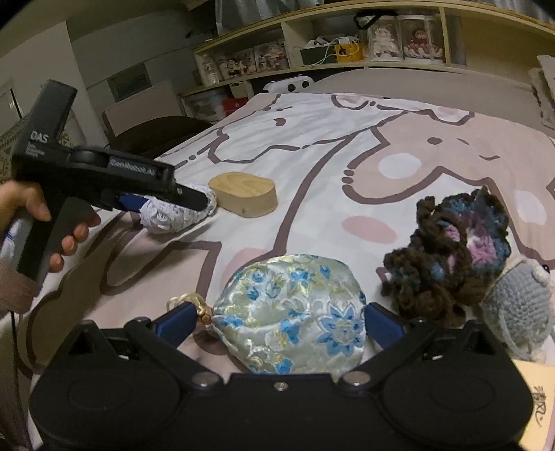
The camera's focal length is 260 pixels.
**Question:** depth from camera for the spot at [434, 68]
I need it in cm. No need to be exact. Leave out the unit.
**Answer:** 68

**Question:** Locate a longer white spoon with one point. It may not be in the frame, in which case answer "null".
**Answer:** null

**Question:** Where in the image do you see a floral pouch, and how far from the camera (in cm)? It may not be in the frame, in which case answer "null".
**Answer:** [290, 312], 13 cm

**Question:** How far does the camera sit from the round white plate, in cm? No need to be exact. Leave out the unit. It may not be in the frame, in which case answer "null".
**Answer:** null

